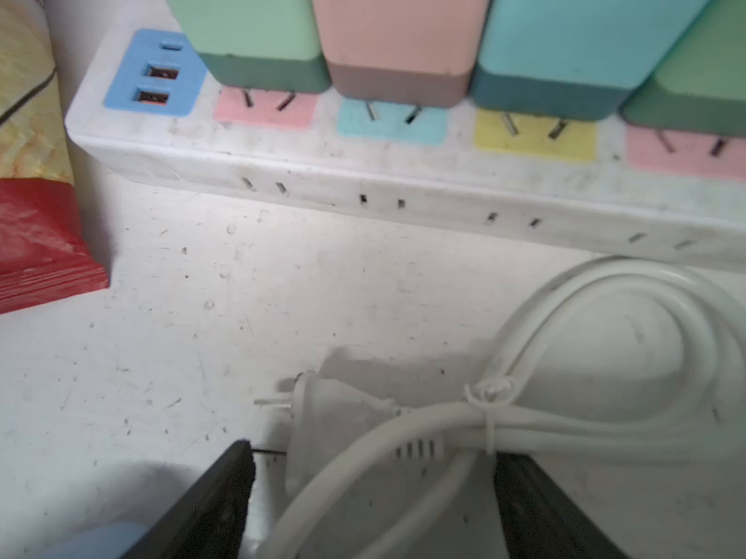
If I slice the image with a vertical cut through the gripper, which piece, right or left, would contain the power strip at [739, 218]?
right
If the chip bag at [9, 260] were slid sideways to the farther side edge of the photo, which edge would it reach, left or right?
right
